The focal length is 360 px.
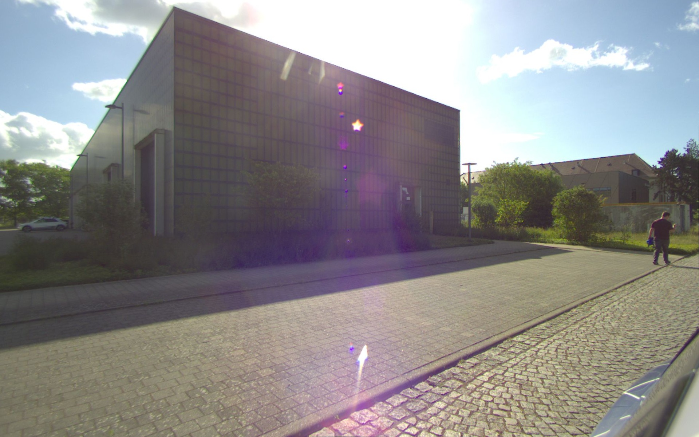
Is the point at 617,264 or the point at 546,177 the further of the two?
the point at 546,177

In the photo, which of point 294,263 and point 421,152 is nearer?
point 294,263

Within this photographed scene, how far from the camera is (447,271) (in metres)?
9.80

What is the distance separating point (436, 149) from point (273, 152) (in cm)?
1445

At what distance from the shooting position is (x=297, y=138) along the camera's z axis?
20065 mm

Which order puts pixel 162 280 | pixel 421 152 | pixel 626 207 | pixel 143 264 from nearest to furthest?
pixel 162 280
pixel 143 264
pixel 421 152
pixel 626 207

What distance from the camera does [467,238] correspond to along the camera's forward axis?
19671 millimetres

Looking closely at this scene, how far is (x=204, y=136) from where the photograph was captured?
16741 mm

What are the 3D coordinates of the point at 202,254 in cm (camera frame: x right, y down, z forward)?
(-398, 108, 1010)

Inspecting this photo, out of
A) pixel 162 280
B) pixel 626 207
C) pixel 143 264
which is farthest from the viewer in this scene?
pixel 626 207

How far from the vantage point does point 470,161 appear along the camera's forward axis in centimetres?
1972

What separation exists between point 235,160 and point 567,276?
47.4 ft

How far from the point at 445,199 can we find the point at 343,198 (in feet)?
35.0

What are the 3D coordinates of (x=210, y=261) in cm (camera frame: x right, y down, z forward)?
(-365, 123, 987)

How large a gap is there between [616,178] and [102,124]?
79370 mm

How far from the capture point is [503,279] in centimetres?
861

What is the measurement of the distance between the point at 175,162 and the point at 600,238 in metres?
22.1

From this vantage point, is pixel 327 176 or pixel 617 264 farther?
pixel 327 176

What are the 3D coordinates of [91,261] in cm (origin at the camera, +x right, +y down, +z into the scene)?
(-687, 122, 982)

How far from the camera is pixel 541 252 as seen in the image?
15251 mm

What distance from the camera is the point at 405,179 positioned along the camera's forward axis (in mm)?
25958

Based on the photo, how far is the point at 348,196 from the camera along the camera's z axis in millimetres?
22390

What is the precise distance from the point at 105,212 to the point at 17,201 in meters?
80.6
